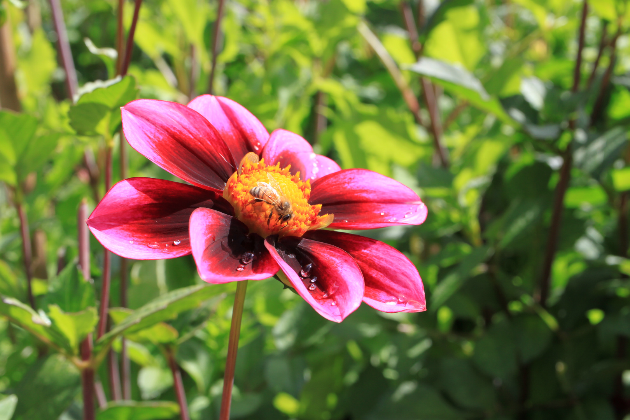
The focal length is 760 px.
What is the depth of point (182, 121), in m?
0.21
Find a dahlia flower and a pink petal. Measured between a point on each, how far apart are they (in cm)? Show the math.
Dahlia flower: pixel (259, 208), depth: about 21.0 cm
Pink petal: pixel (150, 218), depth: about 19.8 cm
Offset across the image: about 2.8 cm
Depth offset = 21.0 - 19.8 = 1.2 cm
Distance = sqrt(offset across the image^2 + depth offset^2) = sqrt(2.8^2 + 1.2^2) = 3.0 cm
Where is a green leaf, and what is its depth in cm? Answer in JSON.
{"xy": [159, 311], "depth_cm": 22.3}
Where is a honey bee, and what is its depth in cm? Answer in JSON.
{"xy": [273, 200], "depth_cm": 20.4}
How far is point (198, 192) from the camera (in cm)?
21.1
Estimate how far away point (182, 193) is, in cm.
20.7
